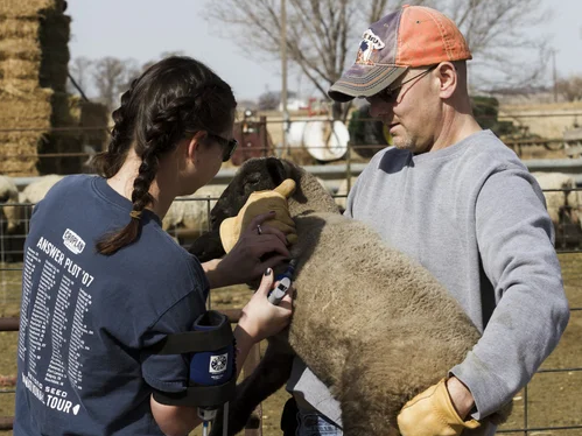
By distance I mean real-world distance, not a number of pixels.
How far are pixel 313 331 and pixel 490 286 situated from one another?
0.60 metres

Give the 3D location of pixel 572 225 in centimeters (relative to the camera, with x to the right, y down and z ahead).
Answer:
(397, 11, 1259)

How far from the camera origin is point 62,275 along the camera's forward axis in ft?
6.79

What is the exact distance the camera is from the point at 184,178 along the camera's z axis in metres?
2.19

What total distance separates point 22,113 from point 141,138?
1410 centimetres

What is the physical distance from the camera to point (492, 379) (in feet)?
7.05

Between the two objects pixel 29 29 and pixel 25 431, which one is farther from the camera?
pixel 29 29

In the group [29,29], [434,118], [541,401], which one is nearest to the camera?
[434,118]

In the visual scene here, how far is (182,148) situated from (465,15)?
21.2 meters

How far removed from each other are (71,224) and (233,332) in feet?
1.78

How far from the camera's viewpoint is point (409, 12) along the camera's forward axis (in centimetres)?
260

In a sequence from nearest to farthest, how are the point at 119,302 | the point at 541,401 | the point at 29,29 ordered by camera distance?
the point at 119,302 → the point at 541,401 → the point at 29,29

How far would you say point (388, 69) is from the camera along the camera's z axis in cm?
259

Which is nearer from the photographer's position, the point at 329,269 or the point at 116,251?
the point at 116,251

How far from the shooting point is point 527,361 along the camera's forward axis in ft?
7.13

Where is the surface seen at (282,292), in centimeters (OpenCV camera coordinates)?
(-2, 22, 258)

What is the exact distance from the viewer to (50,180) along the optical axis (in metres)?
13.3

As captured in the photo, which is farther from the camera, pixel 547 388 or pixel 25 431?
pixel 547 388

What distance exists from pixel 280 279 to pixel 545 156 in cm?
2082

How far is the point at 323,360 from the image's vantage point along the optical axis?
9.22ft

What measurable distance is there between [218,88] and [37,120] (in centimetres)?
1399

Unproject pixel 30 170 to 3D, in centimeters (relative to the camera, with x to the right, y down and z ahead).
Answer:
(-449, -82, 1523)

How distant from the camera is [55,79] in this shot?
16751 millimetres
